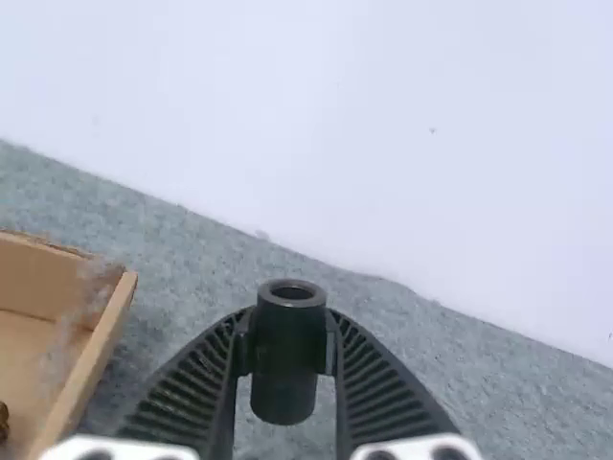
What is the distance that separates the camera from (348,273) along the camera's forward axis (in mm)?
438

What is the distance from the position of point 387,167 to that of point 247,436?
0.842 feet

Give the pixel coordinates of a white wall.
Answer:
(335, 115)

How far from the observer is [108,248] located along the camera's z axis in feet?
1.089

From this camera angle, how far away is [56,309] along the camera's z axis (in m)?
0.233

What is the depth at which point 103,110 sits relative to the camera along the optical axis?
14.39 inches

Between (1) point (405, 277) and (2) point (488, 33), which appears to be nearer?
(2) point (488, 33)

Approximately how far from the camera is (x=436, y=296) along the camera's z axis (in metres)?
0.463

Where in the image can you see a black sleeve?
(285, 355)

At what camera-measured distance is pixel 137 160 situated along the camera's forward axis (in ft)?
1.266

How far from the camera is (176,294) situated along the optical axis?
310 millimetres

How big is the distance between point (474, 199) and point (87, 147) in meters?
0.356

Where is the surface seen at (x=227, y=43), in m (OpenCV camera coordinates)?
(-0.069, -0.147, 0.340)

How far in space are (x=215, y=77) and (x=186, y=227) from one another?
13.4 centimetres

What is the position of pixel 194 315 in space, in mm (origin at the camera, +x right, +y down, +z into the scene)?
(-82, 58, 296)

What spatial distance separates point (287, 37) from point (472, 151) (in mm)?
188

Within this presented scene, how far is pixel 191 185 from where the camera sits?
15.64 inches
